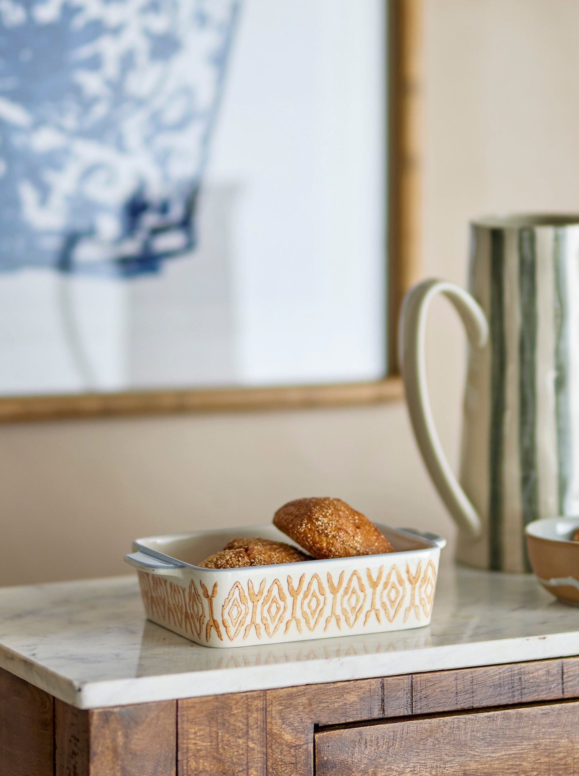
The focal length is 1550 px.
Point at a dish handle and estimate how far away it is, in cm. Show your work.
Position in the image: (151, 564)
Edges: (125, 557), (180, 570)
Size in the image = √((180 - 125)² + (570 - 557)²) = 57 px
Real size ≈ 4.5 cm
Distance = focal length · real size / size in the image = 1550 · 4.5 / 57 = 122.4 cm
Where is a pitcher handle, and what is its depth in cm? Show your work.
Position in the image: (420, 386)
Edges: (429, 282), (459, 526)
Size in the image = √((459 - 429)² + (526 - 282)²) = 246 px
Real size ≈ 23.2 cm
Distance = focal length · real size / size in the image = 1550 · 23.2 / 246 = 146.2 cm
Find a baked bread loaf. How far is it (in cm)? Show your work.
Position in the image: (329, 528)
Edges: (275, 514), (393, 547)
Size in the image = √((393 - 275)² + (547 - 514)²) = 123 px
Real size ≈ 10.1 cm
Distance = focal length · real size / size in the image = 1550 · 10.1 / 123 = 127.3 cm
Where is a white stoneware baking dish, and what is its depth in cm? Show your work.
Position in the image: (286, 589)
Edges: (141, 589), (434, 589)
Size in the image = 434 - 141 = 293 px
Real size ≈ 23.5 cm
Distance = focal length · real size / size in the image = 1550 · 23.5 / 293 = 124.3 cm
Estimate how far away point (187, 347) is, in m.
1.731
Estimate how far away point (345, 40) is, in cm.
178.7
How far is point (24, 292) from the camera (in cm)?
163.8
